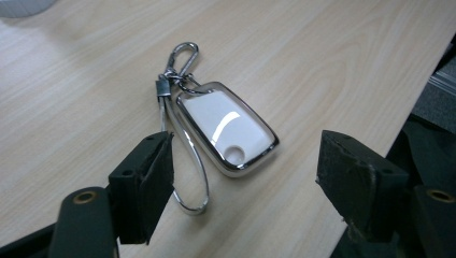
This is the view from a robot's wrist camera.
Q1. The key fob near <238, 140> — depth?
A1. Around 14.6 centimeters.

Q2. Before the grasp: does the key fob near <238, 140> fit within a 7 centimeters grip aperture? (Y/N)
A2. Y.

